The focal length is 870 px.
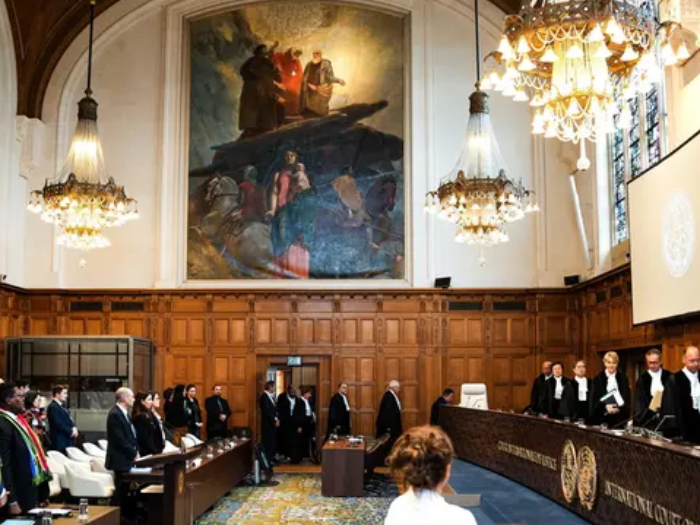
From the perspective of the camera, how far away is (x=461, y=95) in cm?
1833

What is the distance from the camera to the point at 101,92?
18.8 meters

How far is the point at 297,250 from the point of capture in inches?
712

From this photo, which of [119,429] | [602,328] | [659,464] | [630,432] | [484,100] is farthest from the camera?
[602,328]

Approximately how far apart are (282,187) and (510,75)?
447 inches

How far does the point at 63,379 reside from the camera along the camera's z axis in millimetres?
16325

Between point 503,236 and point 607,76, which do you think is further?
point 503,236

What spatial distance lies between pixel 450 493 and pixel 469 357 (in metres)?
9.16

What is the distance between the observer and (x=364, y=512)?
1030cm

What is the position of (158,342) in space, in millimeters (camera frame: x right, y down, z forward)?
(-3951, 1660, 17829)

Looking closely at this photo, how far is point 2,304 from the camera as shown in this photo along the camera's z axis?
17090mm

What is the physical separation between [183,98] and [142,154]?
4.85 ft

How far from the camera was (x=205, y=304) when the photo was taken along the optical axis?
17.9 metres

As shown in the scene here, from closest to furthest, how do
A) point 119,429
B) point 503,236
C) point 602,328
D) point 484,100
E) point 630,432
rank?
point 630,432, point 119,429, point 484,100, point 503,236, point 602,328

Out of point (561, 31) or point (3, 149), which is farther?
point (3, 149)

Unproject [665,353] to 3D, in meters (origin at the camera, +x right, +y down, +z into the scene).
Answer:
(4.42, 1.27, 12.26)

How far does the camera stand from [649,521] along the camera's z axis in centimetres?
619

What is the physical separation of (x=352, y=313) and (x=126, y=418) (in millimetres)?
8936

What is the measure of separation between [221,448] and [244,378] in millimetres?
6866

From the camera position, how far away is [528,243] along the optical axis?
1801 centimetres

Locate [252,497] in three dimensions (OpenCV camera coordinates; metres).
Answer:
(-1.31, 3.15, 11.52)

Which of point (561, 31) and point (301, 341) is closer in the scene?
point (561, 31)

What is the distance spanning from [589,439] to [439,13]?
12.8m
